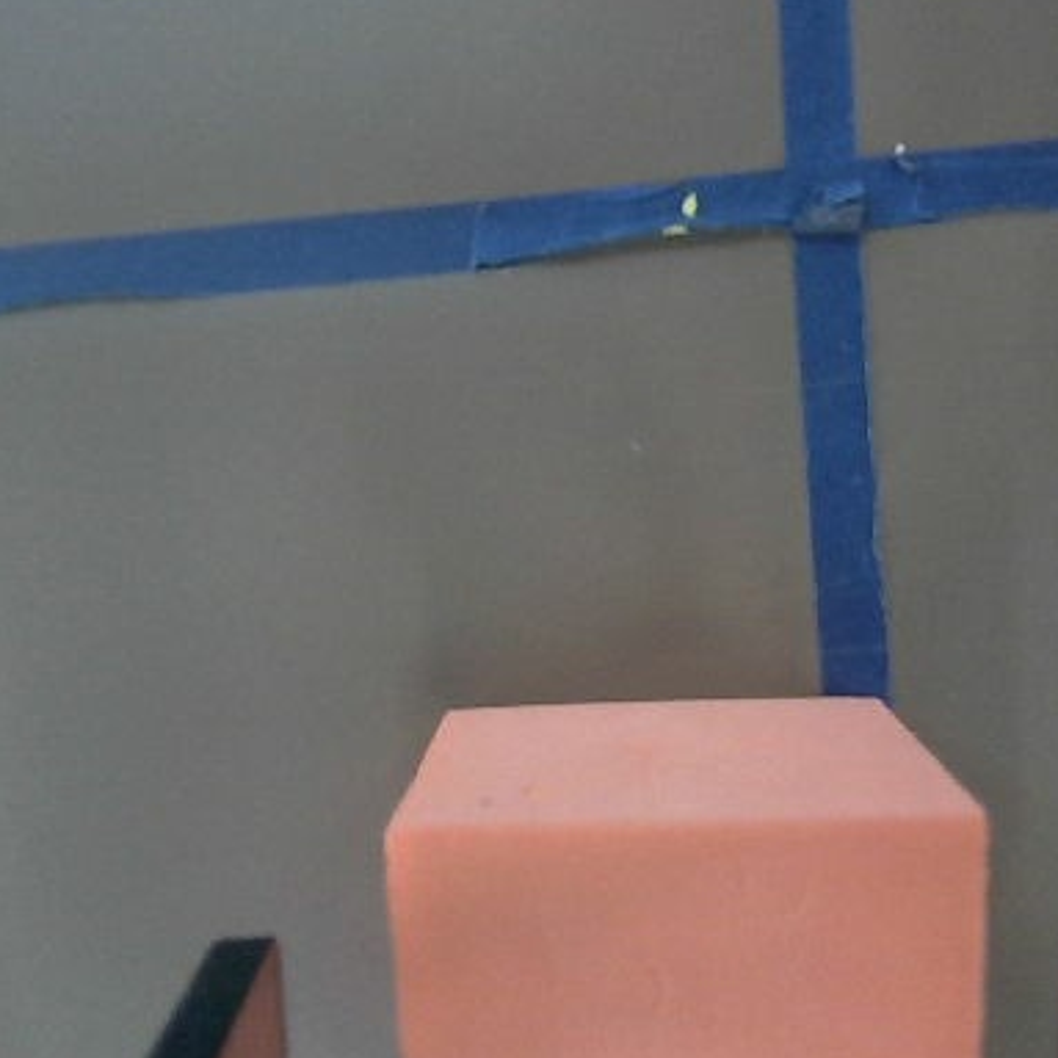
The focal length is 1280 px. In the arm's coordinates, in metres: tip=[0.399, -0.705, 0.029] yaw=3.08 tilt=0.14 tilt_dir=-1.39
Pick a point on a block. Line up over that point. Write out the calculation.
Block: at (689, 924)
Where the gripper would land: (664, 960)
Offset right in the picture ≈ 0.002 m
Offset up in the picture ≈ 0.014 m
Picture right, in the arm's axes = (cos(yaw), sin(yaw)) = (cos(3.08), sin(3.08)) = (-0.998, 0.062)
Picture up, in the arm's axes = (-sin(yaw), cos(yaw)) = (-0.062, -0.998)
Move = offset right × picture right + offset up × picture up = 0.002 × (-0.998, 0.062) + 0.014 × (-0.062, -0.998) = (-0.003, -0.014) m
Goal = tip + move = (0.399, -0.705) + (-0.003, -0.014) = (0.396, -0.719) m
Length of the move = √((-0.003)² + (-0.014)²) = 0.014 m
Lined up before the move (within 0.02 m)? 0.014 < 0.02, so yes
